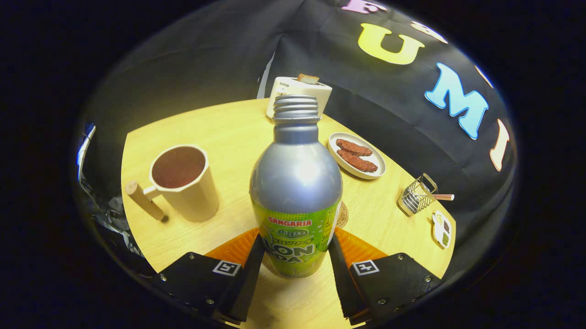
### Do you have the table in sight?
yes

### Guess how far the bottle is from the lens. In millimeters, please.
roughly 78 millimeters

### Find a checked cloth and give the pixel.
I don't see a checked cloth.

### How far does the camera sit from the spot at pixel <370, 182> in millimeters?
roughly 357 millimeters

